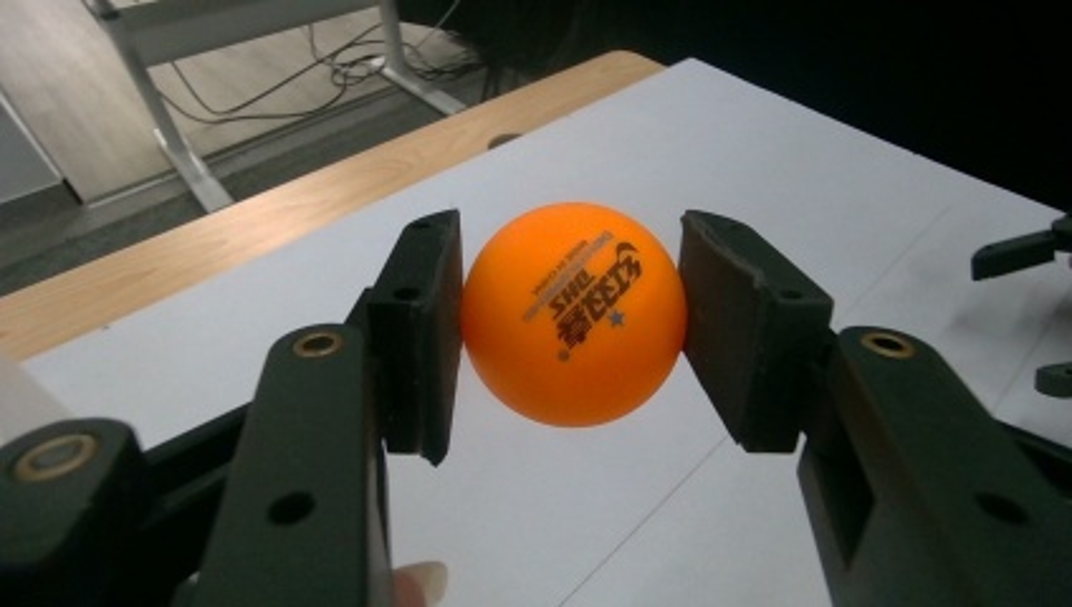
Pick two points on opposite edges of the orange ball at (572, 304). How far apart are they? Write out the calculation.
True size ≈ 4.4 cm
Edges: (572, 203), (572, 426)
Size in pixels = 426 - 203 = 223 px
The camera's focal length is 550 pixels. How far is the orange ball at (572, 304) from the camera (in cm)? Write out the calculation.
Distance = focal length · true size / size in pixels = 550 · 4.4 / 223 = 10.9 cm
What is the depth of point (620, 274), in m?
0.102
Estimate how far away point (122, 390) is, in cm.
30.5
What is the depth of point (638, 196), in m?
0.444
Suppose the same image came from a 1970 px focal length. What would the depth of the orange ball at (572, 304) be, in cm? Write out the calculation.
Distance = focal length · true size / size in pixels = 1970 · 4.4 / 223 = 38.9 cm
